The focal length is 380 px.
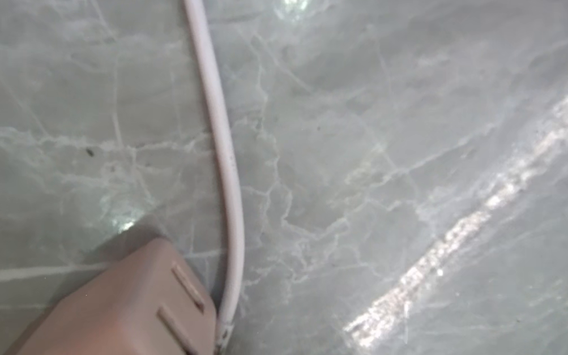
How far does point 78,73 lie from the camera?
85 mm

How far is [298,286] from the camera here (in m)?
0.102

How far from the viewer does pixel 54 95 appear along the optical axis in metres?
0.085

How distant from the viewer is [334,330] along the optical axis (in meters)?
0.106

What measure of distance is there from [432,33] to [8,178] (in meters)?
0.107

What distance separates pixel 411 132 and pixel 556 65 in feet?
0.113

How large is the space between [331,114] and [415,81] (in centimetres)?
2.0

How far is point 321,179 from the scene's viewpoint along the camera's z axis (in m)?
0.097

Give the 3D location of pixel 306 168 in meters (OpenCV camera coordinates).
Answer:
(0.005, -0.002, 0.096)

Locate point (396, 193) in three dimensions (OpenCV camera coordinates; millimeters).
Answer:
(27, 4, 100)

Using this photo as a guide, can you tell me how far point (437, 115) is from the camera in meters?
0.097

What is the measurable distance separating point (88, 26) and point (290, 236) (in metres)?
0.067

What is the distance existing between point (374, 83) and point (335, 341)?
0.065 metres

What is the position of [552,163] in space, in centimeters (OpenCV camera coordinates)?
(6.4, -0.3, 10.3)

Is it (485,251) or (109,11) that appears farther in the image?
(485,251)

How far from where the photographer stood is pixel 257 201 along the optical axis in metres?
0.096

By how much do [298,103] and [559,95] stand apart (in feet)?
0.199

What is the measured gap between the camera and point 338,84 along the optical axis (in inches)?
3.65

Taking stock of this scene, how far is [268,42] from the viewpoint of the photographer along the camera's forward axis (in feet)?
0.293

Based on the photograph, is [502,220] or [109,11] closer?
[109,11]
